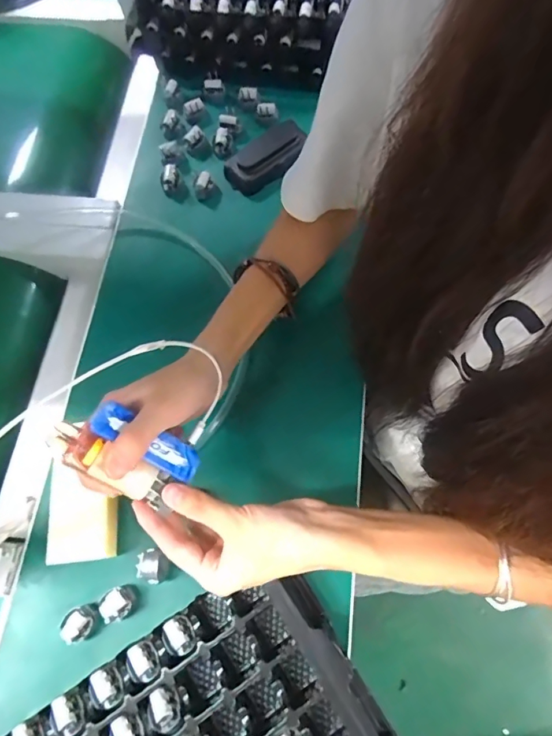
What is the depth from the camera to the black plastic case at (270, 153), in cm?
54.7
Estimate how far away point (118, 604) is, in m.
0.38
